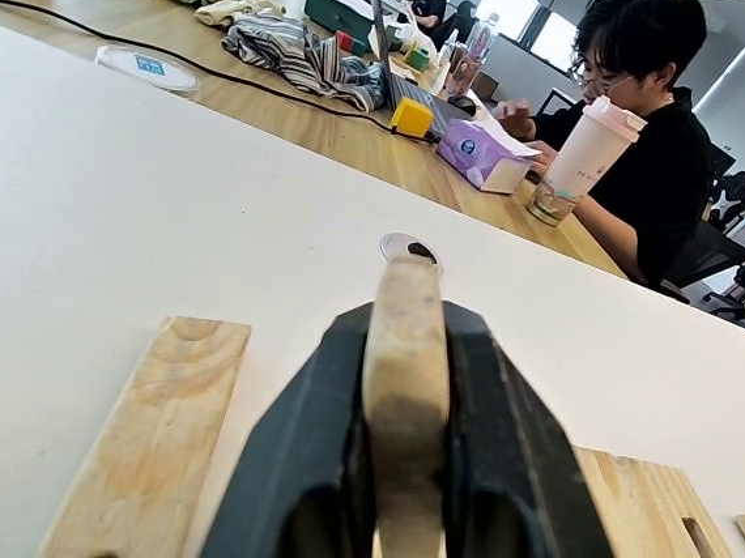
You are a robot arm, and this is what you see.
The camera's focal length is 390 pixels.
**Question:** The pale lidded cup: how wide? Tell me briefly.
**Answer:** Something like 7.3 centimeters.

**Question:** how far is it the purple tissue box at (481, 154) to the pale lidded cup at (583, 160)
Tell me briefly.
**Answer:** Roughly 14.8 centimeters in a straight line.

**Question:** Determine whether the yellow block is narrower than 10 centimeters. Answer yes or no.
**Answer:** Yes.

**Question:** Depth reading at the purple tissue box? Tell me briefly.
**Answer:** The depth is 61.8 centimeters.

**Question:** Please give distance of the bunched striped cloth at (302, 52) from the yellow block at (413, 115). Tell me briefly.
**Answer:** approx 19.4 centimeters

